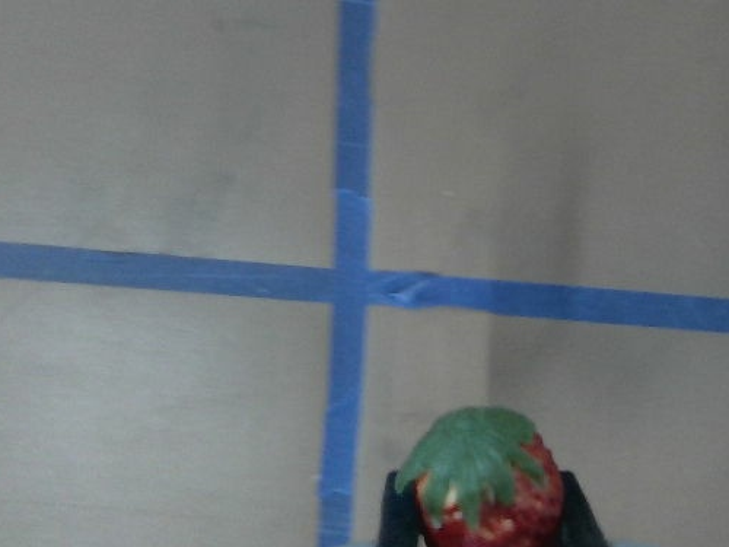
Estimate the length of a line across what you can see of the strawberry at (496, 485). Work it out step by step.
Physical size: about 2.9 cm
Edge pixels: (421, 526), (552, 456)
Size in pixels = sqrt((552 - 421)^2 + (526 - 456)^2) = 149 px
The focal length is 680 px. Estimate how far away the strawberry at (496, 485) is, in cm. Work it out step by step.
Distance from the camera = focal length * physical size / size in pixels = 680 * 2.9 / 149 = 13.2 cm
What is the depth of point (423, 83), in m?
0.183
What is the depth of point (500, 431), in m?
0.131
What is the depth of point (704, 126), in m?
0.186
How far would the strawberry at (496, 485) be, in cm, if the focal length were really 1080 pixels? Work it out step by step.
Distance from the camera = focal length * physical size / size in pixels = 1080 * 2.9 / 149 = 21.0 cm
